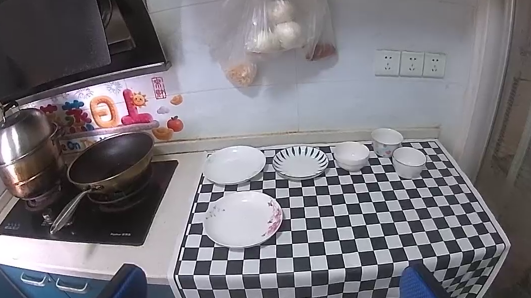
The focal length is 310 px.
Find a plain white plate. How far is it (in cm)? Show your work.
Position in the image: (234, 163)
Edge pixels: (204, 165), (264, 165)
Apparent span = 264 - 204 = 60 px
Physical span: about 19.0 cm
Depth = focal length * physical span / apparent span = 310 * 19.0 / 60 = 98.2 cm
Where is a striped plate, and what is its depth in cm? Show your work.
Position in the image: (301, 162)
Edge pixels: (273, 162), (328, 162)
Apparent span = 328 - 273 = 55 px
Physical span: about 16.8 cm
Depth = focal length * physical span / apparent span = 310 * 16.8 / 55 = 94.7 cm
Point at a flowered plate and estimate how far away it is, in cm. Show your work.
Position in the image: (242, 219)
Edge pixels: (203, 222), (282, 218)
Apparent span = sqrt((282 - 203)^2 + (222 - 218)^2) = 79 px
Physical span: about 19.6 cm
Depth = focal length * physical span / apparent span = 310 * 19.6 / 79 = 76.9 cm
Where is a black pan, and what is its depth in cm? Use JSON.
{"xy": [110, 167], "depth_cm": 82.8}
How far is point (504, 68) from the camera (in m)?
0.67
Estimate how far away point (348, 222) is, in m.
0.70
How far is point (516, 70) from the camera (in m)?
0.66
